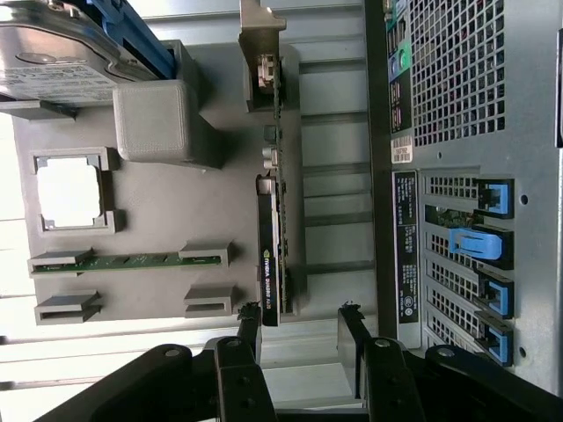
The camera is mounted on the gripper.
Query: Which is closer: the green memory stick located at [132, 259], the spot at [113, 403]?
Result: Going with the spot at [113, 403].
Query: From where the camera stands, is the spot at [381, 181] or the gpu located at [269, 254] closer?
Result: The gpu located at [269, 254] sits closer.
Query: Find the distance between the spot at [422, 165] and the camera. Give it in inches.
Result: The depth is 8.2 inches.
